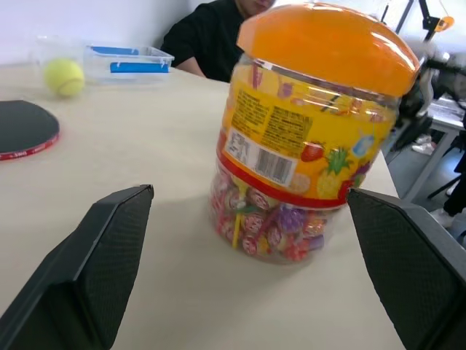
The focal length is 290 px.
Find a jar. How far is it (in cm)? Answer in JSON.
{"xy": [322, 73], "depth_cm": 16.0}
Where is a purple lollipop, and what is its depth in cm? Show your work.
Location: (292, 219)
Opposite edges: (278, 218), (305, 222)
Span in pixels = √((305 - 278)² + (222 - 218)²) = 27 px
Physical span ≈ 2.0 cm
Distance = focal length × physical span / span in pixels = 290 × 2.0 / 27 = 21.5 cm
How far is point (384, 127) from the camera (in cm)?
17.9
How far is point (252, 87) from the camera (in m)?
0.182
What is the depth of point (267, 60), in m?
0.171
